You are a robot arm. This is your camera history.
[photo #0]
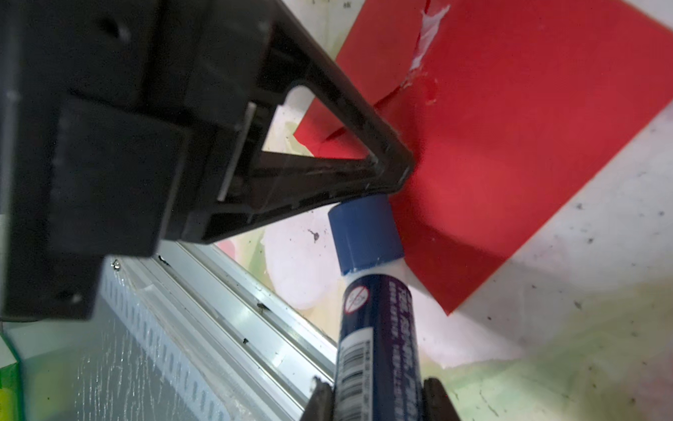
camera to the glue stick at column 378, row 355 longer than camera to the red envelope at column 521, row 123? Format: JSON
{"estimate": false}
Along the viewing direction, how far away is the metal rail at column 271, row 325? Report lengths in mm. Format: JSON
{"estimate_mm": 208}
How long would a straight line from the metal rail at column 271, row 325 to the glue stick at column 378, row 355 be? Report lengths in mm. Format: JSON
{"estimate_mm": 137}
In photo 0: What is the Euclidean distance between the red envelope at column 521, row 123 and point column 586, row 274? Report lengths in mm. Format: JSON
{"estimate_mm": 51}
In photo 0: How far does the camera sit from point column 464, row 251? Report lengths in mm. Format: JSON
{"estimate_mm": 126}
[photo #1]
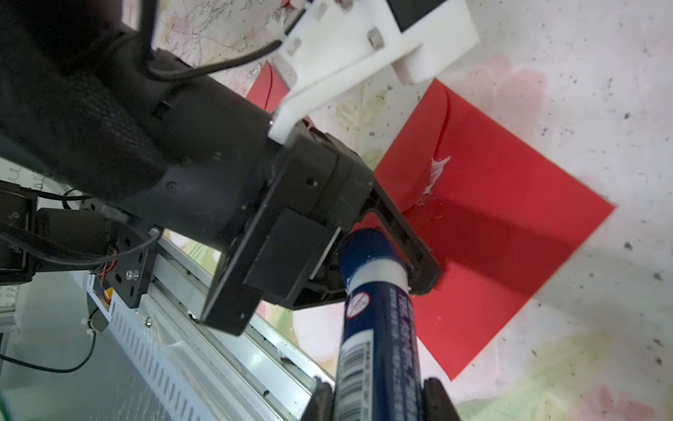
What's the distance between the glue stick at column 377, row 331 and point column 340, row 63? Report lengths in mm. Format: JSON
{"estimate_mm": 95}
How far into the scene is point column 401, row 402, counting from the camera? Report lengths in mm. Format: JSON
{"estimate_mm": 79}
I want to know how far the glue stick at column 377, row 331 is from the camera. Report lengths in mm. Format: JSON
{"estimate_mm": 97}
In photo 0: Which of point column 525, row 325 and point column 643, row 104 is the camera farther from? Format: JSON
{"estimate": "point column 525, row 325"}
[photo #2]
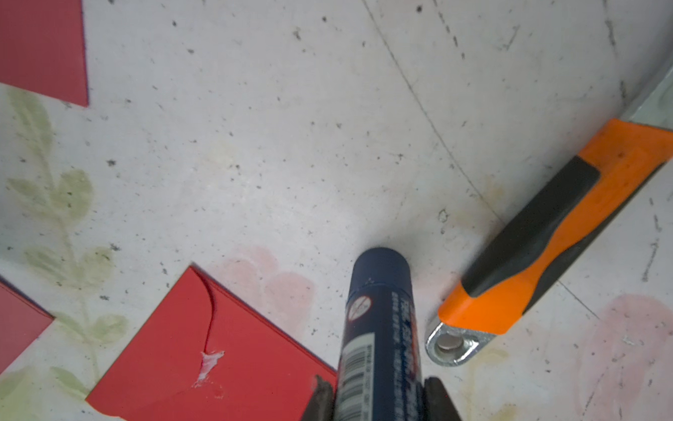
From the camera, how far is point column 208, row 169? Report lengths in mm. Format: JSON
{"estimate_mm": 138}
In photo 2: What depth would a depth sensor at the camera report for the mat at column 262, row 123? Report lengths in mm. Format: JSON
{"estimate_mm": 127}
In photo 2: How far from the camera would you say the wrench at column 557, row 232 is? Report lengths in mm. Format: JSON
{"estimate_mm": 111}
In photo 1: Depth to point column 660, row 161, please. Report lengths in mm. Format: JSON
{"estimate_mm": 123}
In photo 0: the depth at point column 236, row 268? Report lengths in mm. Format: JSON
{"estimate_mm": 222}
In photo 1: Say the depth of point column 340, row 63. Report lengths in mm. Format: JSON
{"estimate_mm": 133}
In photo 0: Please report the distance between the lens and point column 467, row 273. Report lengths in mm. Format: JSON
{"estimate_mm": 126}
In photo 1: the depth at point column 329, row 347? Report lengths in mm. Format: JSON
{"estimate_mm": 223}
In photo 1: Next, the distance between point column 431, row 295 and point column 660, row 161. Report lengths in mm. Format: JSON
{"estimate_mm": 117}
